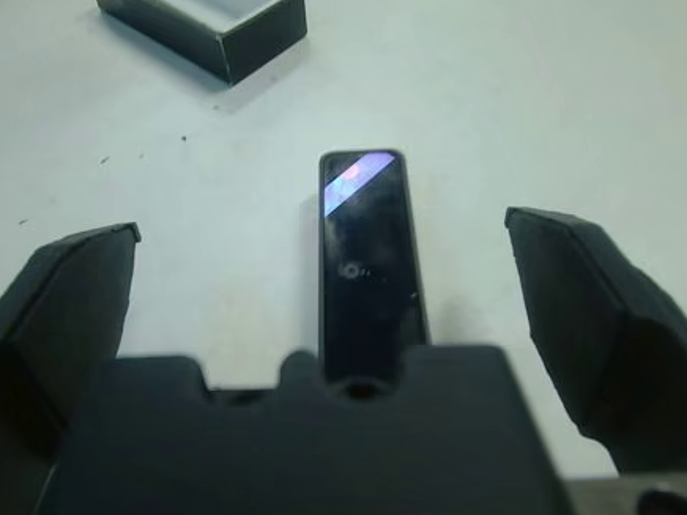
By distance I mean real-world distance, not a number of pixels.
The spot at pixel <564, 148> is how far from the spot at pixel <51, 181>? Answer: 18.8 cm.
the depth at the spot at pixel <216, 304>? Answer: 14.0 cm.
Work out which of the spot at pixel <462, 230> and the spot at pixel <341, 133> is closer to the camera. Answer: The spot at pixel <462, 230>.
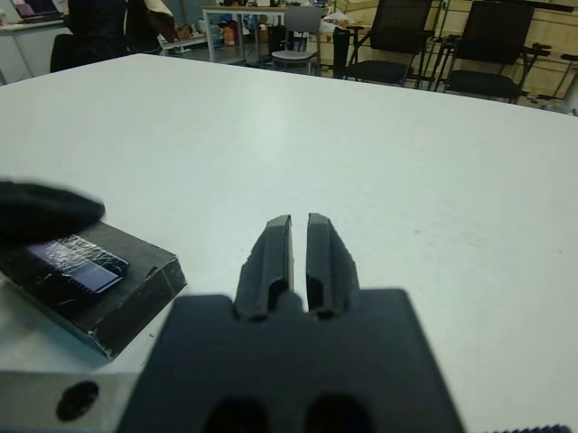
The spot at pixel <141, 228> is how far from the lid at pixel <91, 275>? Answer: 7.0 cm.
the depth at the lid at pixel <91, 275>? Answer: 14.6 cm.
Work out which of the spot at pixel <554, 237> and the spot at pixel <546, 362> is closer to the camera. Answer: The spot at pixel <546, 362>.
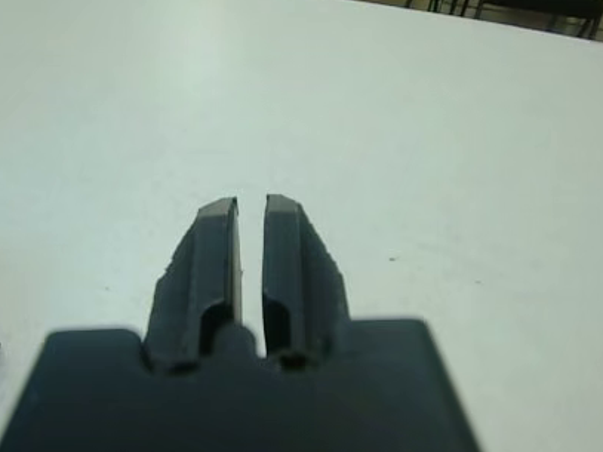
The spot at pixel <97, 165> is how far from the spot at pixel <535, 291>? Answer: 24.1 cm.
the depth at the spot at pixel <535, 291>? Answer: 21.3 cm.
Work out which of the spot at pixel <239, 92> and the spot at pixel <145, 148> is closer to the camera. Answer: The spot at pixel <145, 148>.
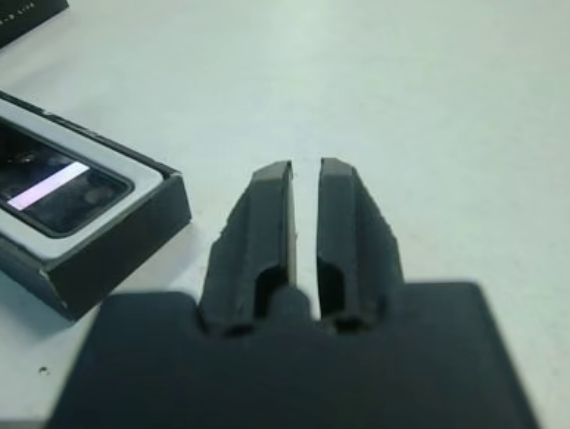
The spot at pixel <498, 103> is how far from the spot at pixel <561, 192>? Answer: 6.5 cm.
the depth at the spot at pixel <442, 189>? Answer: 16.5 cm.
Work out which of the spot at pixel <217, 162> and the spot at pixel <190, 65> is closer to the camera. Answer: The spot at pixel <217, 162>.
